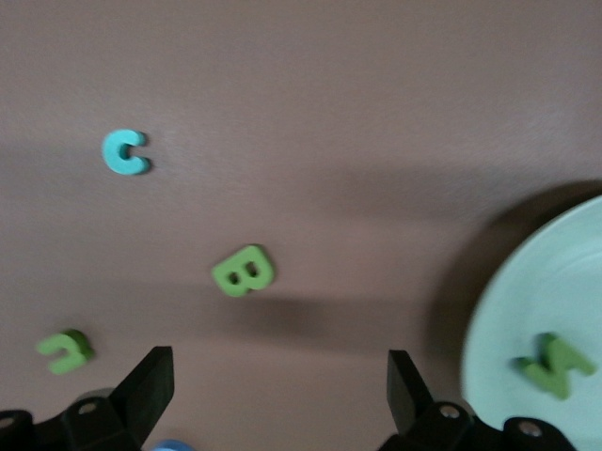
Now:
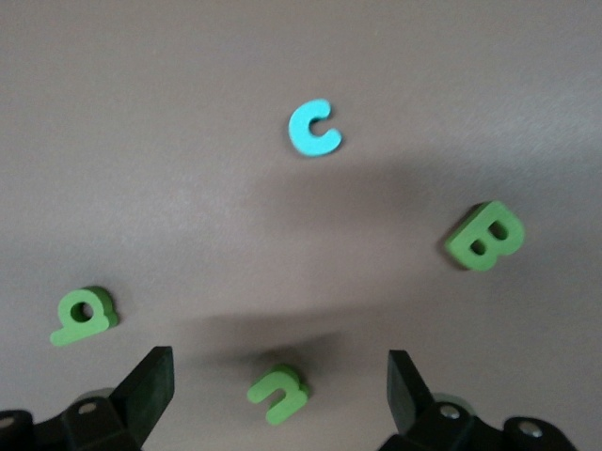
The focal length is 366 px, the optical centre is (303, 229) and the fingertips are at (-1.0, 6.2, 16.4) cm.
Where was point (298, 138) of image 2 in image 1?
[110, 158]
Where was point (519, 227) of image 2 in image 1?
[269, 270]
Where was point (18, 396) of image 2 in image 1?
out of view
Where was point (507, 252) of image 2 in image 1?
[256, 287]
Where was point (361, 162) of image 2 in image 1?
[159, 187]
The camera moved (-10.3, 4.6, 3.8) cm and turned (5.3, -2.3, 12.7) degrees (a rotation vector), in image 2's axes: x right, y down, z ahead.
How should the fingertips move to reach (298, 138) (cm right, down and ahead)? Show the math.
Same point in image 1: (110, 158)
Lens distortion: small
Without the rotation = (110, 158) rotated by (-5.3, 2.3, -12.7) degrees = (123, 234)
Parallax in x = 123 - 298 = -175 px
Pixels from centre = 123 - 303 = -180 px
Depth = (focal length * move right - pixels from centre * move ahead) / parallax = (366 * (-10.3) - (-180) * 3.8) / (-175) = (-3769.8 - (-684)) / (-175) = -3085.8 / (-175) = 17.6 cm
Right of the camera = (x - centre x) * depth / focal length = (298 - 303) * 17.6 / 366 = -0.2 cm
Down from the camera = (y - centre y) * depth / focal length = (138 - 229) * 17.6 / 366 = -4.4 cm
From the fingertips = (right, down, depth) - fingertips = (-0.2, -4.4, 17.6) - (-1.0, 6.2, 16.4) = (0.8, -10.6, 1.2) cm
If I closed now, would that point be between the fingertips? no
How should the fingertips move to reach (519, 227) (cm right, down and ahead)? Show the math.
Same point in image 1: (269, 270)
Lens distortion: small
Without the rotation = (269, 270) rotated by (-5.3, 2.3, -12.7) degrees = (297, 309)
Parallax in x = 297 - 519 = -222 px
Pixels from centre = 297 - 303 = -6 px
Depth = (focal length * move right - pixels from centre * move ahead) / parallax = (366 * (-10.3) - (-6) * 3.8) / (-222) = (-3769.8 - (-22.8)) / (-222) = -3747 / (-222) = 16.9 cm
Right of the camera = (x - centre x) * depth / focal length = (519 - 303) * 16.9 / 366 = 10.0 cm
Down from the camera = (y - centre y) * depth / focal length = (227 - 229) * 16.9 / 366 = -0.1 cm
From the fingertips = (right, down, depth) - fingertips = (10.0, -0.1, 16.9) - (-1.0, 6.2, 16.4) = (11.0, -6.3, 0.5) cm
If I closed now, would that point be between the fingertips? no
